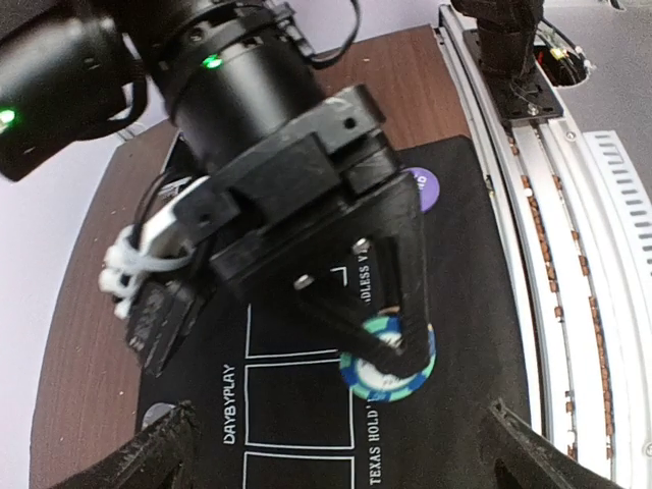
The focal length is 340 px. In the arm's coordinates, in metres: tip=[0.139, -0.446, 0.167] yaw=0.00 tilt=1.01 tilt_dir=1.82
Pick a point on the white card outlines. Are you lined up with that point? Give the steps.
White card outlines: at (290, 408)
Where the gripper would land if lowered vertically: (419, 431)
Offset right in the image ≈ -0.101 m
Offset up in the image ≈ 0.021 m
Image right, in the arm's axes = (cos(yaw), sin(yaw)) = (cos(0.00), sin(0.00)) = (1.000, 0.000)
Image up, in the arm's axes = (-sin(yaw), cos(yaw)) = (0.000, 1.000)
Move = offset right × image right + offset up × image up = -0.101 × (1.000, 0.000) + 0.021 × (0.000, 1.000) = (-0.101, 0.021) m
New position = tip + move = (0.139, -0.446) + (-0.101, 0.021) = (0.038, -0.425) m
Distance to move = √((-0.101)² + 0.021²) = 0.103 m
Lined up (within 0.02 m)? 0.103 ≥ 0.02, so no
